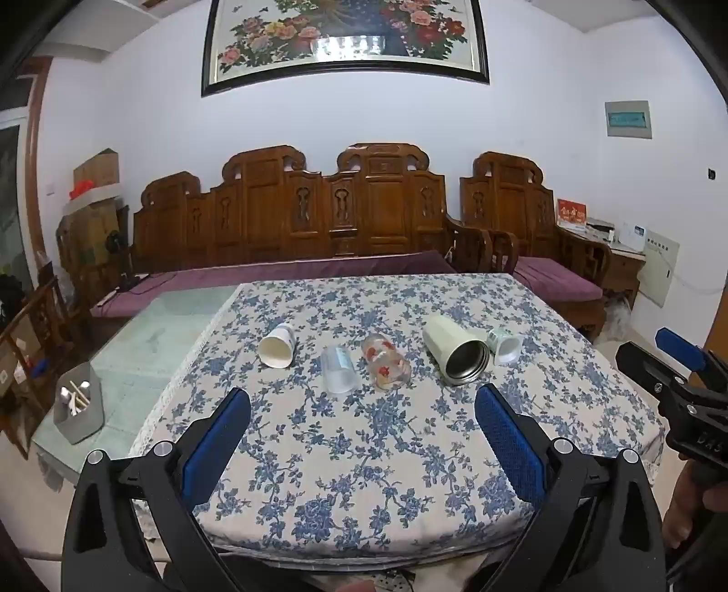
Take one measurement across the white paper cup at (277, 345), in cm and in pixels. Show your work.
True size ≈ 6.9 cm
Endpoints: (260, 342), (295, 349)
Size in pixels = √((295 − 260)² + (349 − 342)²) = 36 px
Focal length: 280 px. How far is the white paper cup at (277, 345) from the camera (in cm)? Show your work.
Distance = focal length × true size ÷ size in pixels = 280 × 6.9 ÷ 36 = 53.7 cm
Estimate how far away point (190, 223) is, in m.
1.46
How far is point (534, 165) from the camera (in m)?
1.39
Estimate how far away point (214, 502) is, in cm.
26.3
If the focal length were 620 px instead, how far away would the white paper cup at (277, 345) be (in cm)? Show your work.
Distance = focal length × true size ÷ size in pixels = 620 × 6.9 ÷ 36 = 118.8 cm
